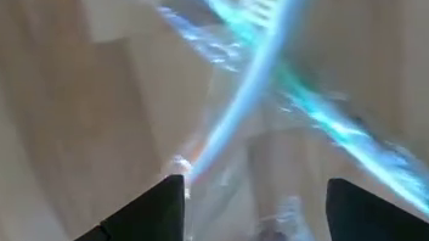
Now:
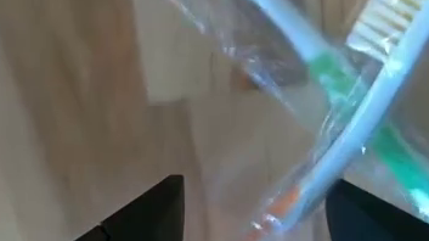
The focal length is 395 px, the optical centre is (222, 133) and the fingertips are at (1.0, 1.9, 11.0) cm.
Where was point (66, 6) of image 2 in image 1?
out of view
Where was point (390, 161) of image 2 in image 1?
[294, 97]
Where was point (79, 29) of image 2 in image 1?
out of view
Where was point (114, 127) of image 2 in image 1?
[66, 65]
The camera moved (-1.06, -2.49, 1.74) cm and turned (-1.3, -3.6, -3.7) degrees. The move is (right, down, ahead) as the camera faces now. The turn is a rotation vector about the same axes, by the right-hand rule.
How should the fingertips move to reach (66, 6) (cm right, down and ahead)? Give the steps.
Match in image 1: out of view, so can't triangulate
Depth ≈ 9.7 cm
Right of the camera = (x - centre x) · depth / focal length = (66 - 222) · 9.7 / 395 = -3.8 cm
Down from the camera = (y - centre y) · depth / focal length = (6 - 133) · 9.7 / 395 = -3.1 cm
From the fingertips = (right, down, depth) - fingertips = (-3.8, -3.1, 9.7) - (1.0, 1.9, 11.0) = (-4.8, -5.0, -1.3) cm
If I closed now, would that point be between the fingertips? no
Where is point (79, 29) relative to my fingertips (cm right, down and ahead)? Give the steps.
Match in image 1: out of view, so can't triangulate
Depth ≈ 9.9 cm
Right of the camera = (x - centre x) · depth / focal length = (79 - 222) · 9.9 / 395 = -3.6 cm
Down from the camera = (y - centre y) · depth / focal length = (29 - 133) · 9.9 / 395 = -2.6 cm
From the fingertips = (right, down, depth) - fingertips = (-3.6, -2.6, 9.9) - (1.0, 1.9, 11.0) = (-4.6, -4.5, -1.1) cm
If I closed now, would that point be between the fingertips? no
